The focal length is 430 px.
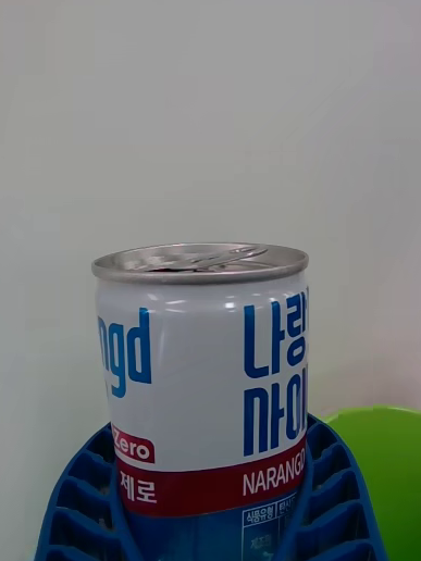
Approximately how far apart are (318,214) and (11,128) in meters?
0.232

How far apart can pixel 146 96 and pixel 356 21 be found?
0.553ft

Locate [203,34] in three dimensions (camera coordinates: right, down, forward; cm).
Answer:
(-0.4, -15.7, 27.2)

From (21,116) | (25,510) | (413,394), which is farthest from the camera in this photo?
(413,394)

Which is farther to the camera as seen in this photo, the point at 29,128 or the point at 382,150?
the point at 382,150

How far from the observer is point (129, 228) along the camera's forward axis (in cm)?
29.1

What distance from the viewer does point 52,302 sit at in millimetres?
286

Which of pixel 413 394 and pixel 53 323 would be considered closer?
pixel 53 323

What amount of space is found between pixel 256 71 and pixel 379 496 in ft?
1.134

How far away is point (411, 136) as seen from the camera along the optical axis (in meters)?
0.367

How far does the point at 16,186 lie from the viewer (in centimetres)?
25.7

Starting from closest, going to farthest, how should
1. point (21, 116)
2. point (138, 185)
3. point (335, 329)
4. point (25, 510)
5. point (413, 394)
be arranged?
point (21, 116) < point (138, 185) < point (25, 510) < point (335, 329) < point (413, 394)

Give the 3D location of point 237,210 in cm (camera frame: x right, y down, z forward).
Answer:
(2.0, -5.2, 32.0)

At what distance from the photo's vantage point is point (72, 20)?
244mm

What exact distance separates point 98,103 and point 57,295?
0.124 m

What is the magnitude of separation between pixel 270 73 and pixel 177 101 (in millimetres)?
71

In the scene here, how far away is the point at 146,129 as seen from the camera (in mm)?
276

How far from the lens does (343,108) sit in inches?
13.04

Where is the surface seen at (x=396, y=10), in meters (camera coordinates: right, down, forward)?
(0.140, -0.204, 0.320)

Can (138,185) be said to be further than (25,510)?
No

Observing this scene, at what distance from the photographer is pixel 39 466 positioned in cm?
32.3

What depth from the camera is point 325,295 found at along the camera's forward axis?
0.386 metres

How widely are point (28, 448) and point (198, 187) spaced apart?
0.228 m
